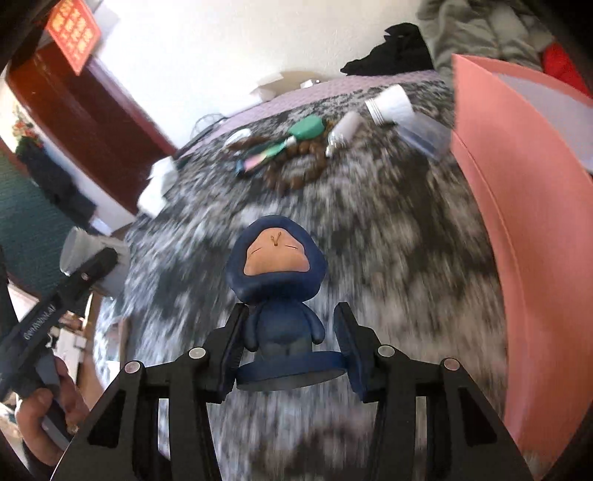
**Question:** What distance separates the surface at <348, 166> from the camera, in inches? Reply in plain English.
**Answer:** The distance from the camera to the surface at <348, 166> is 10.7 inches.

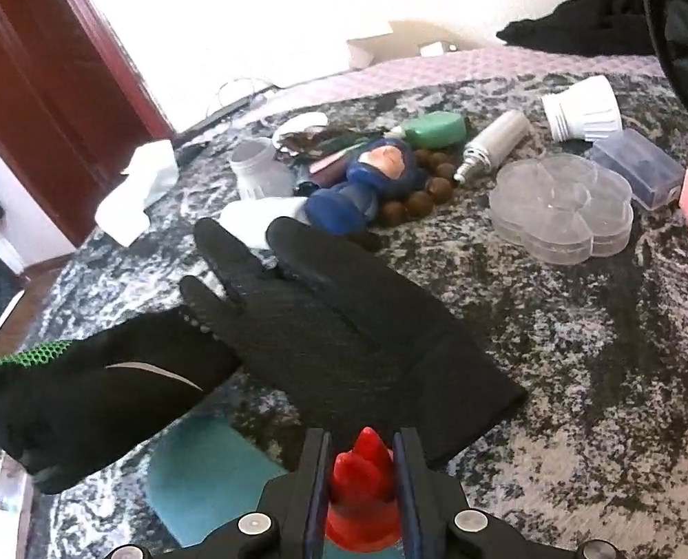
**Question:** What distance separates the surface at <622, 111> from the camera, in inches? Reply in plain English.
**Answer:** The distance from the camera to the surface at <622, 111> is 13.1 inches.

